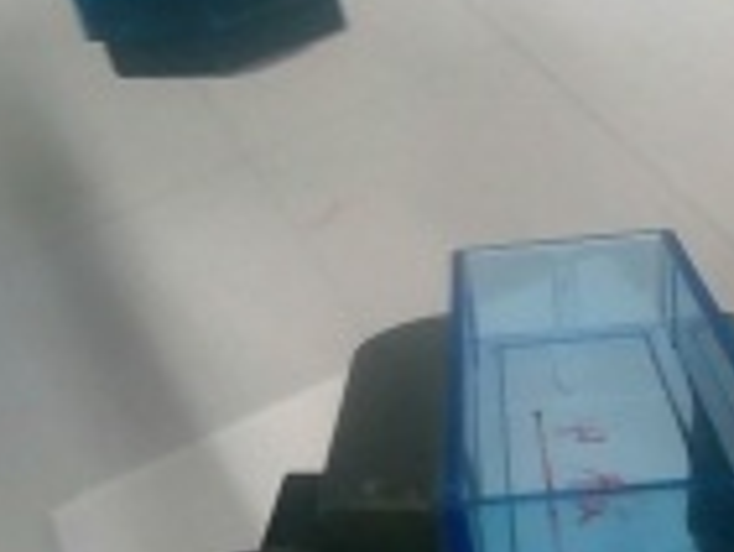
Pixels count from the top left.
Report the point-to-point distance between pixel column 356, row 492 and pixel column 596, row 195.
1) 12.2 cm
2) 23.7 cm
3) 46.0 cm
2
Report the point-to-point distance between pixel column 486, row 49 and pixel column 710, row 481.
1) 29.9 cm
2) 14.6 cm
1
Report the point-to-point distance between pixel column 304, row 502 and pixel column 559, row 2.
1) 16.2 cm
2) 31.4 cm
2
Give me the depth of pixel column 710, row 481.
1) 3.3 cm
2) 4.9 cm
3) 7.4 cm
3
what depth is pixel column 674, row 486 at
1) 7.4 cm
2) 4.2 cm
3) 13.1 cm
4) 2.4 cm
1
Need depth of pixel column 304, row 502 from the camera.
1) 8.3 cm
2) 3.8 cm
1
